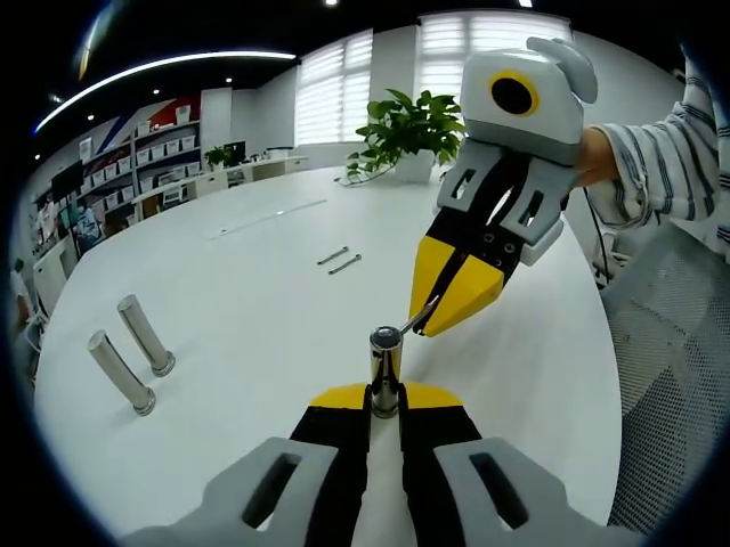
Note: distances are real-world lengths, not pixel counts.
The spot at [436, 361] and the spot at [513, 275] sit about 18.3 cm from each other.
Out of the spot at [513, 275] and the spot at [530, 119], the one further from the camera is the spot at [513, 275].
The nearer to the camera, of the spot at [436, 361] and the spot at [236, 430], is the spot at [236, 430].
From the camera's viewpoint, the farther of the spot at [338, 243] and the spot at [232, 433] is the spot at [338, 243].
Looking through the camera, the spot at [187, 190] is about 270.2 cm away.
